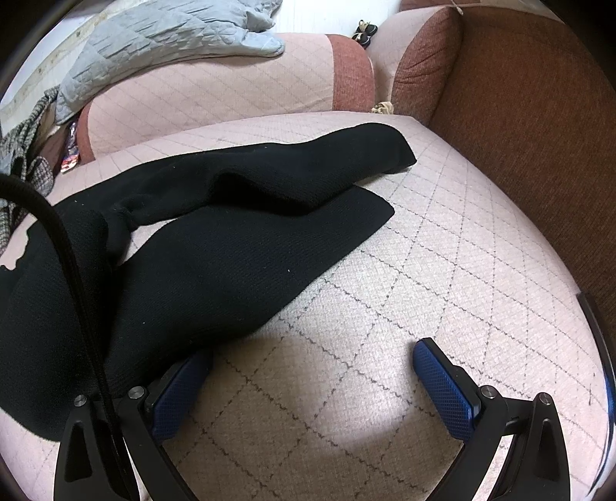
Has the spot at (344, 444) got more than 4.5 inches of space between it and the camera?
No.

Which lies at a shorter distance from the camera: the spot at (482, 239) or the spot at (419, 115)?
The spot at (482, 239).

Which is the far one, the spot at (264, 114) or the spot at (158, 301)?
The spot at (264, 114).

Which one is closer to the lens, the spot at (339, 455) or the spot at (443, 111), in this image?
The spot at (339, 455).

Please compute the straight-line distance between the spot at (344, 444) and the spot at (339, 455).
Roughly 0.2 inches.

